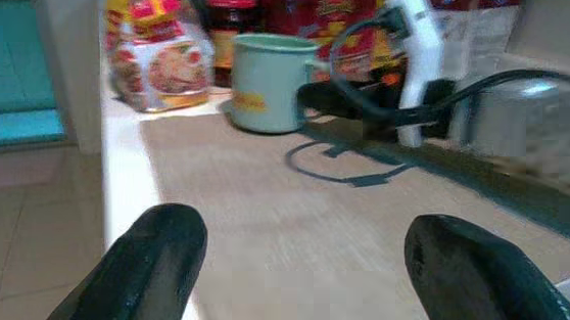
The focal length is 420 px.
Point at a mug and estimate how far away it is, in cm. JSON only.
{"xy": [272, 63], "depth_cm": 37.8}
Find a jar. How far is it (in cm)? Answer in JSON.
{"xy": [234, 14], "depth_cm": 50.5}
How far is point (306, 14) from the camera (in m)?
0.485
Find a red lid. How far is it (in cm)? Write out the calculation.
Position in the image: (220, 0)
Edges: (205, 0), (255, 3)
Size in pixels = √((255 − 205)² + (3 − 0)²) = 50 px
Real size ≈ 6.1 cm
Distance = focal length × real size ÷ size in pixels = 420 × 6.1 ÷ 50 = 51.2 cm
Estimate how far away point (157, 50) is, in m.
0.439
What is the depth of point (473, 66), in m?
0.569
